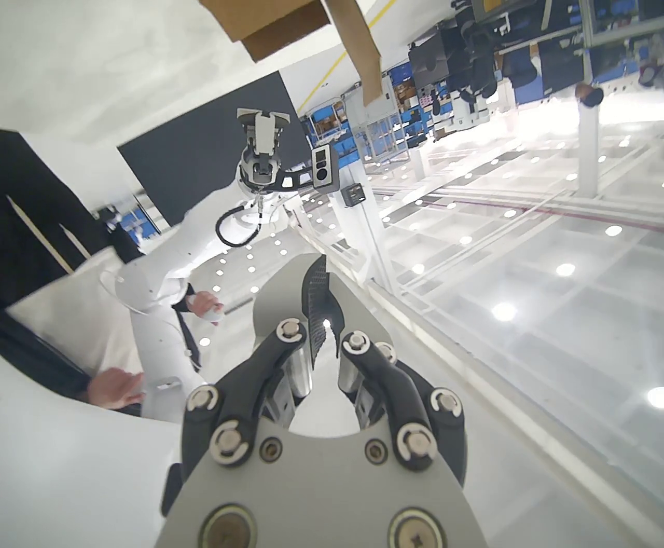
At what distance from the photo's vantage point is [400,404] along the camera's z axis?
6.7cm

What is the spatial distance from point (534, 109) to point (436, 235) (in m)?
3.65

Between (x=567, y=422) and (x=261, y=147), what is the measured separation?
545.4 centimetres

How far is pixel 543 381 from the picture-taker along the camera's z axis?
3.88m

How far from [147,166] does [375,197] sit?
7521 millimetres

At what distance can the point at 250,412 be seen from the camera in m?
0.07

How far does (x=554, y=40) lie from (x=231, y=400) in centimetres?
340.6

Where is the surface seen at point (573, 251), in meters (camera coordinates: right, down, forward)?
(4.828, -0.506, 4.492)

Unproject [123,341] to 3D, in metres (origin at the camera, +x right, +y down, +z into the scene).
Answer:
(-0.516, 0.165, 0.614)

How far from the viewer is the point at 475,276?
548.4 centimetres

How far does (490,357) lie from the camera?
4616mm

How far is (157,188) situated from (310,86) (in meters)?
3.85

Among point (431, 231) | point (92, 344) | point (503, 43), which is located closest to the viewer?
point (92, 344)

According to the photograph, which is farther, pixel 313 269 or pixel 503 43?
pixel 503 43

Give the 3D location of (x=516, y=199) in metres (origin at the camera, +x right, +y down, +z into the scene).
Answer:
(4.811, -1.965, 5.982)

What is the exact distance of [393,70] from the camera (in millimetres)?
5027

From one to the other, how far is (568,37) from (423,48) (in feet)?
7.57

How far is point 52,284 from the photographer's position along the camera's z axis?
553 millimetres

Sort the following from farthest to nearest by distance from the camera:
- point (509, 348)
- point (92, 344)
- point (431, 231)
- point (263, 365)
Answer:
point (431, 231) > point (509, 348) > point (92, 344) > point (263, 365)

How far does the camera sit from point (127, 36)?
239 mm

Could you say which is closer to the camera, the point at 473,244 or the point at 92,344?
the point at 92,344

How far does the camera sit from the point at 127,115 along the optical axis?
41.4 centimetres

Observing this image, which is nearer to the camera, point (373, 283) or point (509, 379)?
point (509, 379)
